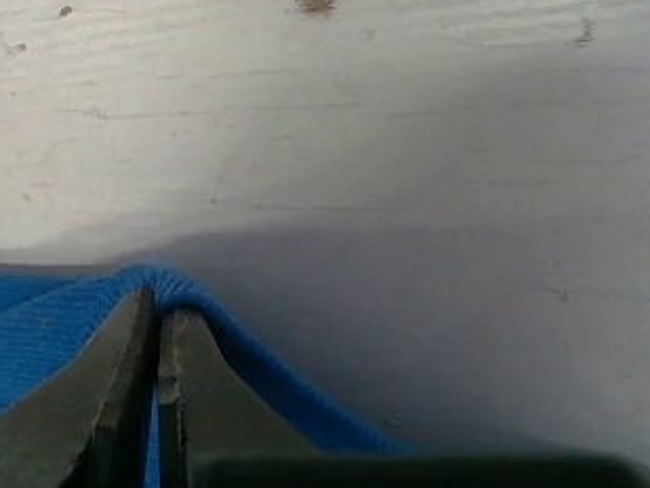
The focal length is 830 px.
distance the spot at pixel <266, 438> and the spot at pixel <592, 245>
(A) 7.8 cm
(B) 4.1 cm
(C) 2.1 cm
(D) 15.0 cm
A
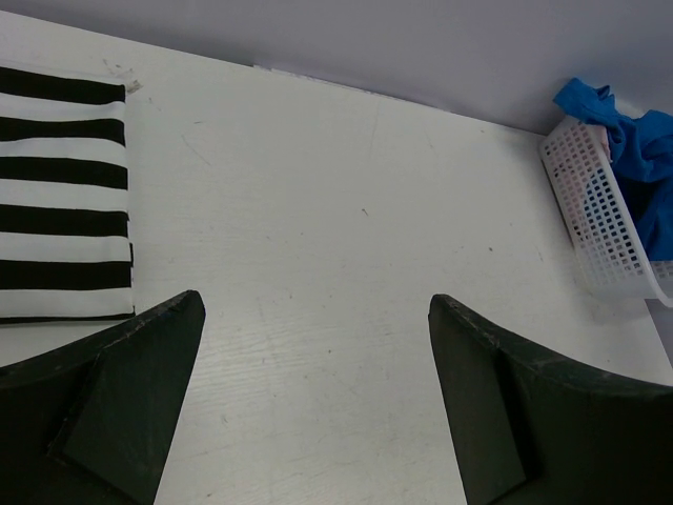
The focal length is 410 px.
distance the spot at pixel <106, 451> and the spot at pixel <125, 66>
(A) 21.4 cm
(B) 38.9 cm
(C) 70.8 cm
B
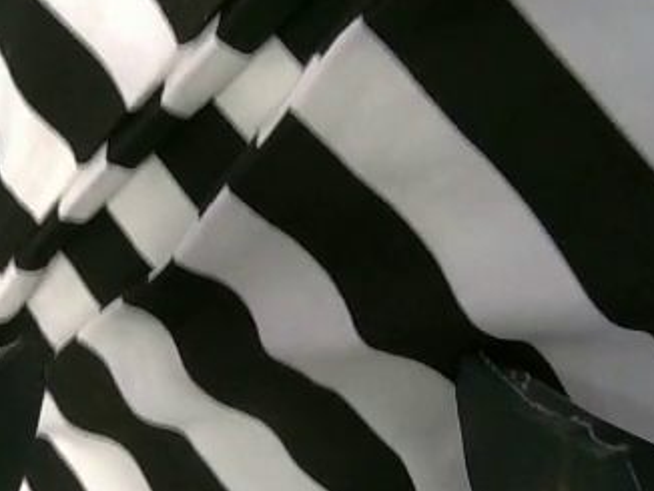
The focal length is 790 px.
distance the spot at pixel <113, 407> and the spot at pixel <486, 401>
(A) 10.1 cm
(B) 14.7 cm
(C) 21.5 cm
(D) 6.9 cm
A
